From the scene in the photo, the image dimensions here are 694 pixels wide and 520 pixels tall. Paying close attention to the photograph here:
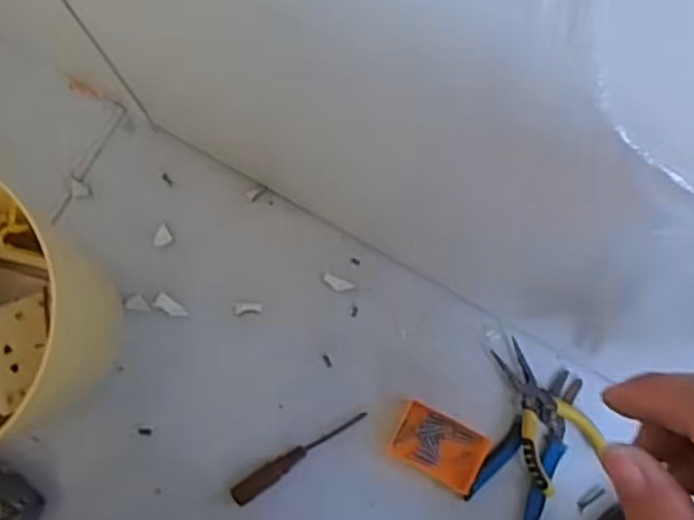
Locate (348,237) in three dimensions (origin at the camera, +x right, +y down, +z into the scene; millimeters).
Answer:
(2, -24, 762)

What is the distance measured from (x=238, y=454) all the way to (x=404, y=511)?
17.6 centimetres

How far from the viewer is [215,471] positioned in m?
0.727

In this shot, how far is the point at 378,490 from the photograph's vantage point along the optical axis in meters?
0.720

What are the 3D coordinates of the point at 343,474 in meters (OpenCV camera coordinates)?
(-0.003, 0.216, 0.721)

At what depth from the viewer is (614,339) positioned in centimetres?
75.4

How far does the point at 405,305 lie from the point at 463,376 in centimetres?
9.4

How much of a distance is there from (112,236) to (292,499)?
1.058ft

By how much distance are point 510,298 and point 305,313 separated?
0.214 m

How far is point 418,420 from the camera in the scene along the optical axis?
28.96 inches

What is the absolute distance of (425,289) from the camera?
2.469 feet

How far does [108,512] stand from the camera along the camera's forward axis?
27.82 inches

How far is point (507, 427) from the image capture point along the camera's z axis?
731 millimetres

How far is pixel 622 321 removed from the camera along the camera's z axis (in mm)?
750

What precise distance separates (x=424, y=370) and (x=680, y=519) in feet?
1.748

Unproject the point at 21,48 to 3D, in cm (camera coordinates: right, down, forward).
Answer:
(-35.6, -23.2, 79.6)

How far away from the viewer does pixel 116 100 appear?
766mm

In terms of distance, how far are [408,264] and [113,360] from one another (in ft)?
1.034
